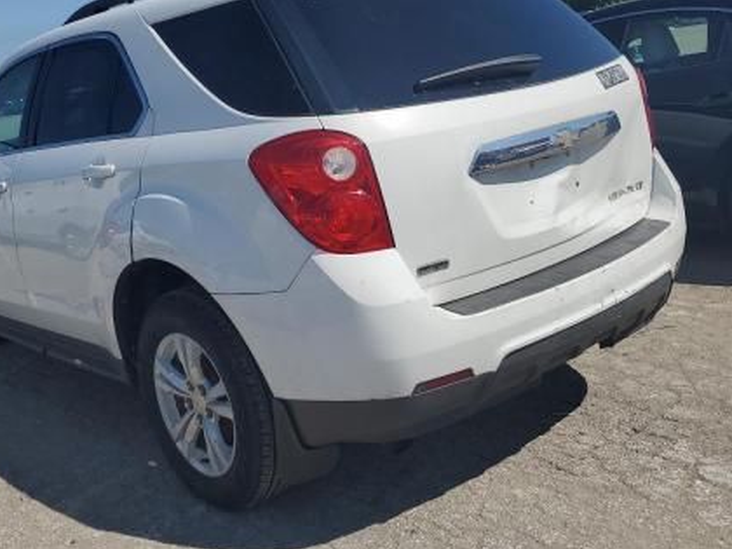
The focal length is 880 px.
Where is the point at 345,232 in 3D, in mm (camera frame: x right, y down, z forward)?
(-59, -122, 2557)

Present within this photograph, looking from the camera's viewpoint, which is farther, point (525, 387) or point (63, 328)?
point (63, 328)

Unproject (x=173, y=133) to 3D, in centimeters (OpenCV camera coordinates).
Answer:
(-68, -50, 307)

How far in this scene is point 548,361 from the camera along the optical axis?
288 centimetres

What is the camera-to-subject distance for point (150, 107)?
321cm

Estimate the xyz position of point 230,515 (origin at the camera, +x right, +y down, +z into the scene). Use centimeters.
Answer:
(-49, 86, 323)

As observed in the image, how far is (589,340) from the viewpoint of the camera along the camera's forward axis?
2983 millimetres

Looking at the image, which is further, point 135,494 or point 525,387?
point 135,494

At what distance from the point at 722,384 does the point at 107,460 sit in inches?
104

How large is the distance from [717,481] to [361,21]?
77.2 inches

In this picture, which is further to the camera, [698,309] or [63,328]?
[698,309]

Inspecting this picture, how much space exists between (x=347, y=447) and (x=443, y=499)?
0.60 meters

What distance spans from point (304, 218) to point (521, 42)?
113 cm

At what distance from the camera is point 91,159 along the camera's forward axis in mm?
3461

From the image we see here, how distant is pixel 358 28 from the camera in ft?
9.15

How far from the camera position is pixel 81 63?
12.2 ft

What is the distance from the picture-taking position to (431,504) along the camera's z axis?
3155mm

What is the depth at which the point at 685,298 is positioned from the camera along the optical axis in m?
4.98

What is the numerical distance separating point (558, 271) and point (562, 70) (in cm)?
74

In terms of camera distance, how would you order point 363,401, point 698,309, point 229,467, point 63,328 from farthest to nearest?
1. point 698,309
2. point 63,328
3. point 229,467
4. point 363,401

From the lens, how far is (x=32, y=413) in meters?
4.46

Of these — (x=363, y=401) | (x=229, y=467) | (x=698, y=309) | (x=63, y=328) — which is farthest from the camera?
(x=698, y=309)

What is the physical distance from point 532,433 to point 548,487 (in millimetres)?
432
